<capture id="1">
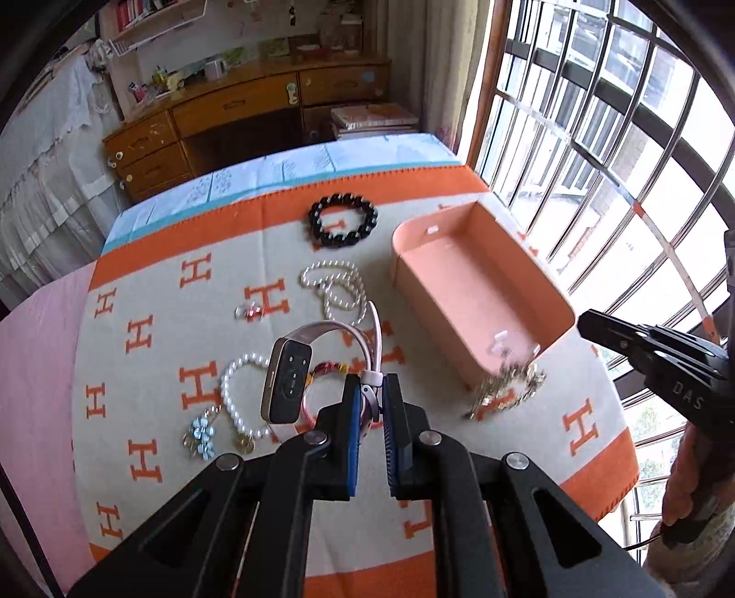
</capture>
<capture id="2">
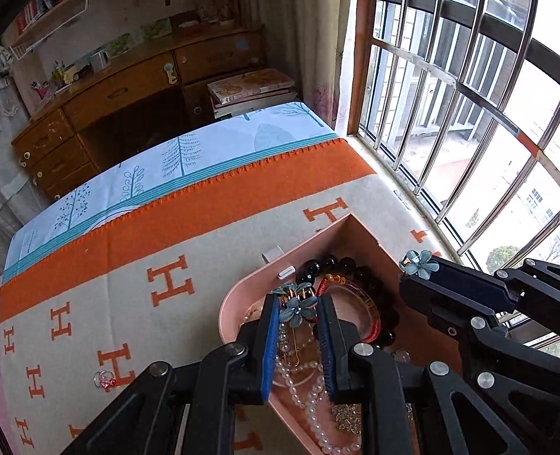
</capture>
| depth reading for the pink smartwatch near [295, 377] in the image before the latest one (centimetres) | 12.6 |
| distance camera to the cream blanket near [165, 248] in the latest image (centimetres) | 24.5 |
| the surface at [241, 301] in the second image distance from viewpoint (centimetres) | 17.3 |
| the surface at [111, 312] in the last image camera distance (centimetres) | 20.6 |
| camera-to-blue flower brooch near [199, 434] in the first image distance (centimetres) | 19.5 |
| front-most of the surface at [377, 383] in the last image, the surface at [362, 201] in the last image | surface at [377, 383] in the last image |
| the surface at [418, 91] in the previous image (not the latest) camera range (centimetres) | 73.4 |
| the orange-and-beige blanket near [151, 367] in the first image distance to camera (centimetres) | 23.9 |
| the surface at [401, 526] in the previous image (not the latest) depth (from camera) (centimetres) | 17.8 |
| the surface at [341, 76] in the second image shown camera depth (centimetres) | 50.5 |
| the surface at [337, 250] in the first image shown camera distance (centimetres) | 31.5 |
